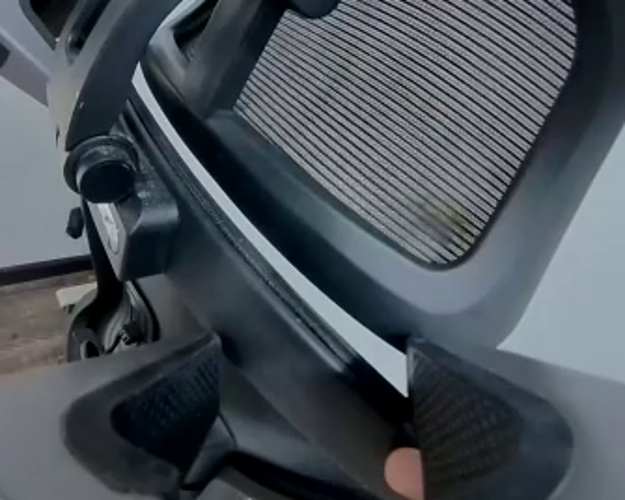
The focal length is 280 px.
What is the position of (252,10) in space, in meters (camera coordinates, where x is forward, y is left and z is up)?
(0.092, 0.026, 0.101)

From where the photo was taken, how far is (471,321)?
10.1 centimetres

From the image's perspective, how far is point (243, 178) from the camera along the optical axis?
4.34 inches

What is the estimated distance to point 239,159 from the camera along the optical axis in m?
0.110

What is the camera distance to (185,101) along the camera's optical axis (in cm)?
11.3

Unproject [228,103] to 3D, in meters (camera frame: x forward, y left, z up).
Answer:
(0.114, 0.039, 0.066)

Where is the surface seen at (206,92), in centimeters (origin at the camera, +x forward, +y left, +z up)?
(10.9, 4.8, 7.0)

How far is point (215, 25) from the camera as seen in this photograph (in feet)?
0.322

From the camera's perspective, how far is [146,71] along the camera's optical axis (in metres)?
0.116

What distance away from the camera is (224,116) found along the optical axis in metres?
0.114

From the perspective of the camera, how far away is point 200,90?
0.110 m

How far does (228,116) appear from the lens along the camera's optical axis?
0.115m
